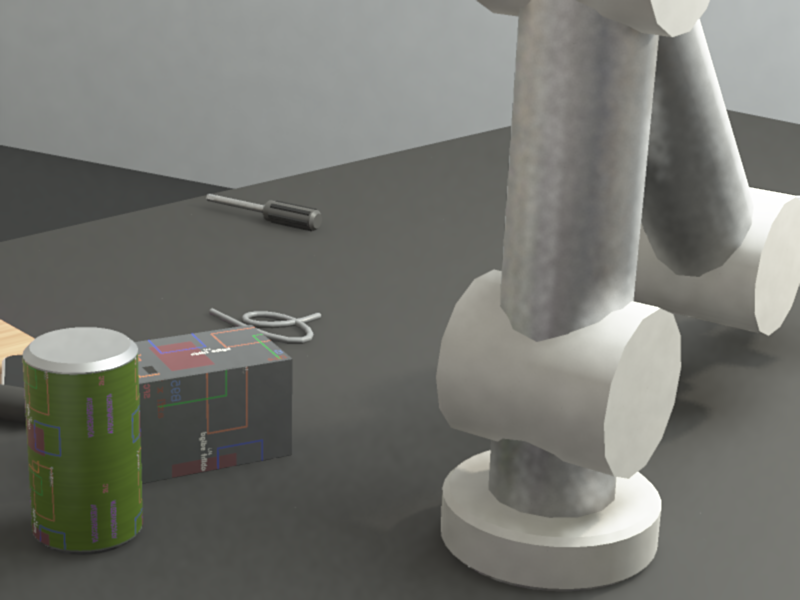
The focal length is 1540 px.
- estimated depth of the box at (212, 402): 100.4 cm
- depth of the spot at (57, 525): 90.0 cm
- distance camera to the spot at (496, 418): 88.5 cm
